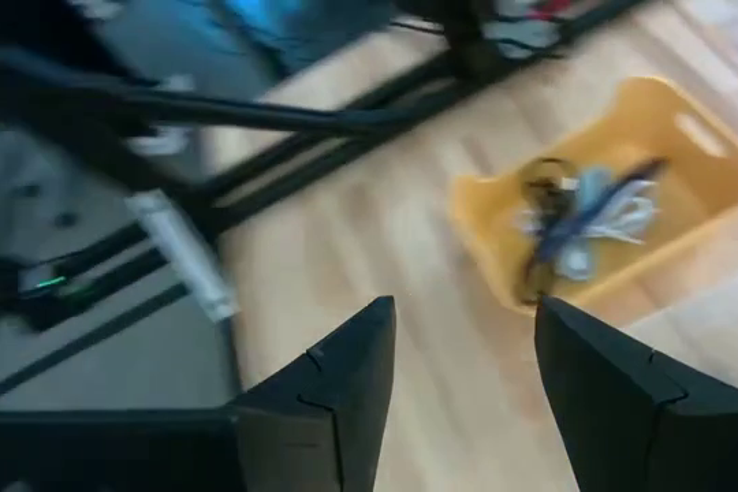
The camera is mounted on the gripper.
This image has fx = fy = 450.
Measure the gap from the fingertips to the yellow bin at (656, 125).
356 mm
